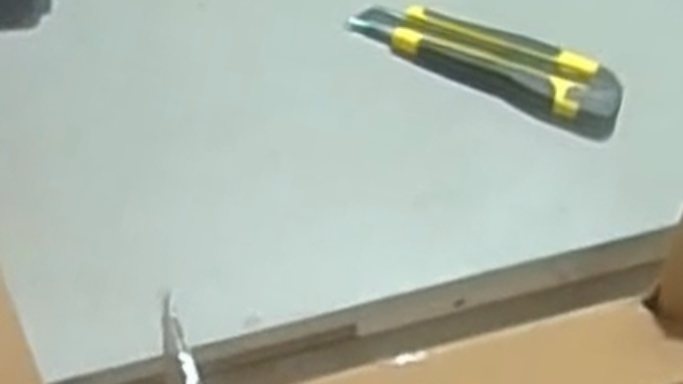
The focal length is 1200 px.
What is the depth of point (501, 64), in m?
0.709
